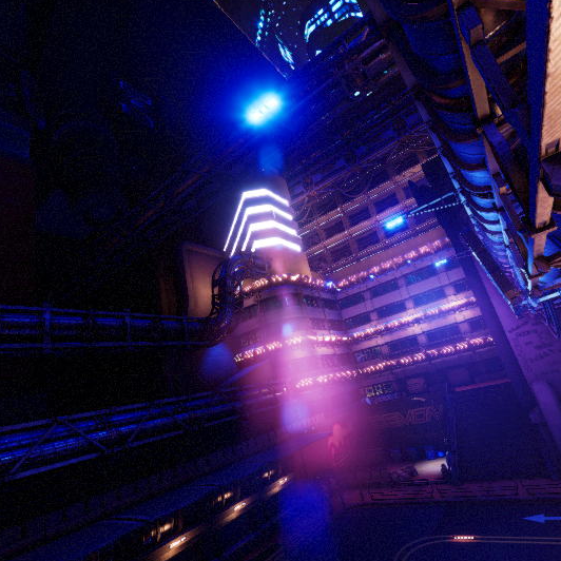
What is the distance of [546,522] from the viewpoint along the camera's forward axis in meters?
18.0

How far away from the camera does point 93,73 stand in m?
51.6

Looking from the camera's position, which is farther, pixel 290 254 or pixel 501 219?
pixel 290 254

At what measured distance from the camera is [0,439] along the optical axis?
14768mm

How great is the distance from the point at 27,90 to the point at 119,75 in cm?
3258

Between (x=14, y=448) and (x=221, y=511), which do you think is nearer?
(x=14, y=448)

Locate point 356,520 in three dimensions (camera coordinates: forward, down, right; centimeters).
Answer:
(2414, 1723, 551)

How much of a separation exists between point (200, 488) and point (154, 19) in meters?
68.0

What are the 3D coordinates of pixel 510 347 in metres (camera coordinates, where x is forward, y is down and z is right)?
(27.94, 5.58, 19.20)

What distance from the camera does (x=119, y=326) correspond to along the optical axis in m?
23.6

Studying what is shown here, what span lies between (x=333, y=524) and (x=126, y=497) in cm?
1500

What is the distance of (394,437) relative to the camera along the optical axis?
124ft

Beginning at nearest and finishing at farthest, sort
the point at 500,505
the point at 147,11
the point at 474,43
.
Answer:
1. the point at 474,43
2. the point at 500,505
3. the point at 147,11

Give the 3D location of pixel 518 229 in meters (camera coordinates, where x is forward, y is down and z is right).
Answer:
(7.54, -1.15, 5.34)

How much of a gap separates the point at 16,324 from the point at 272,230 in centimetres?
3023

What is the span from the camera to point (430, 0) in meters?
4.24

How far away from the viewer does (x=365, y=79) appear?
60.5 feet

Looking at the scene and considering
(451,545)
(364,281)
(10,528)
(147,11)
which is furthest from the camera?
(147,11)

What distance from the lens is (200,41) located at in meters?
61.1

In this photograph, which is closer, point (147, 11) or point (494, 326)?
point (494, 326)

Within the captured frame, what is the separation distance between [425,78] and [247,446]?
26384 millimetres

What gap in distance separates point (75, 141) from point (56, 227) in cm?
1161

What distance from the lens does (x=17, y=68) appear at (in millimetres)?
46975
